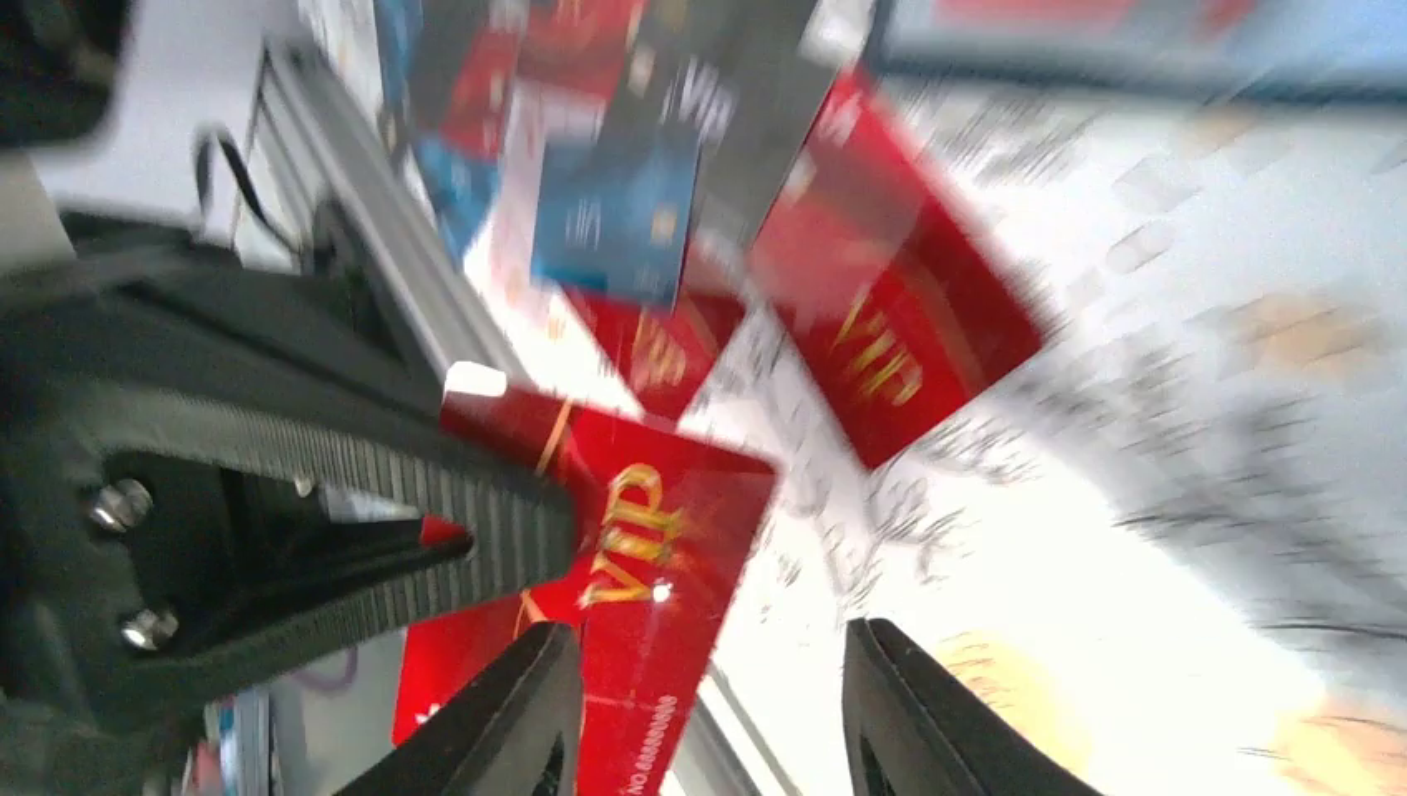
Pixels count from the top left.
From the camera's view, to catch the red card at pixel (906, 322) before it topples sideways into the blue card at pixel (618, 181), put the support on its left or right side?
left

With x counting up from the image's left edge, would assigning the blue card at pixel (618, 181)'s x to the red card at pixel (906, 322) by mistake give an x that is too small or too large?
too small

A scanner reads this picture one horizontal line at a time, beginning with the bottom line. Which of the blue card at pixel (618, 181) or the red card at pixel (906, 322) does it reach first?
the red card

